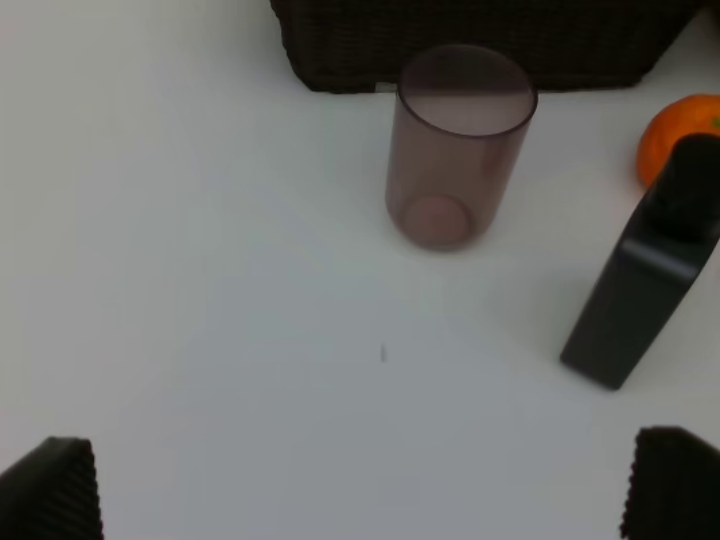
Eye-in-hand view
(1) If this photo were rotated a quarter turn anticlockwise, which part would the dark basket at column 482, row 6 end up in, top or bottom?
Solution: Top
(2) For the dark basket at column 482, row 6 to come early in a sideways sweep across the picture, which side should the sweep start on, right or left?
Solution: Right
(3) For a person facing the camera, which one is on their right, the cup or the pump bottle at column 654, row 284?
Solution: The cup
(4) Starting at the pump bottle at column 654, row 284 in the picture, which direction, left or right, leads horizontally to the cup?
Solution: Left
